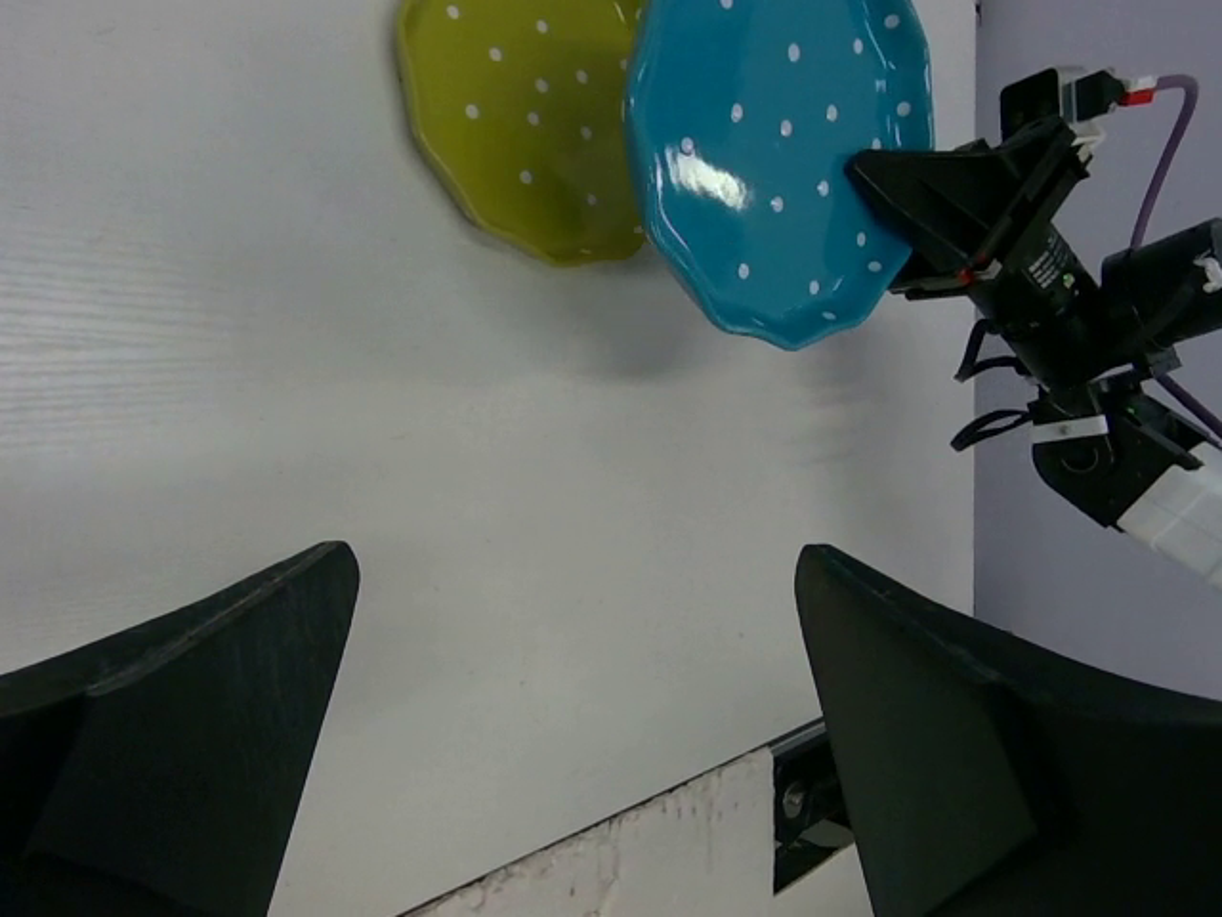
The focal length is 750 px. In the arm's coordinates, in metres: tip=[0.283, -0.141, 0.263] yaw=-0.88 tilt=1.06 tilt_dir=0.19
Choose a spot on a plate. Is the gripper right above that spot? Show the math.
Plate: pixel (757, 96)
Going straight down, the gripper lands at: (241, 499)
Error right in the image ≈ 0.173 m
Error up in the image ≈ 0.180 m
Image right, in the arm's axes = (cos(yaw), sin(yaw)) = (cos(-0.88), sin(-0.88)) = (0.637, -0.771)
Image up, in the arm's axes = (-sin(yaw), cos(yaw)) = (0.771, 0.637)
Move = error right × image right + error up × image up = 0.173 × (0.637, -0.771) + 0.180 × (0.771, 0.637) = (0.249, -0.019) m
Target = tip + move = (0.283, -0.141) + (0.249, -0.019) = (0.532, -0.160) m
Distance to move = √(0.249² + (-0.019)²) = 0.250 m
Lined up (within 0.02 m)? 0.250 ≥ 0.02, so no
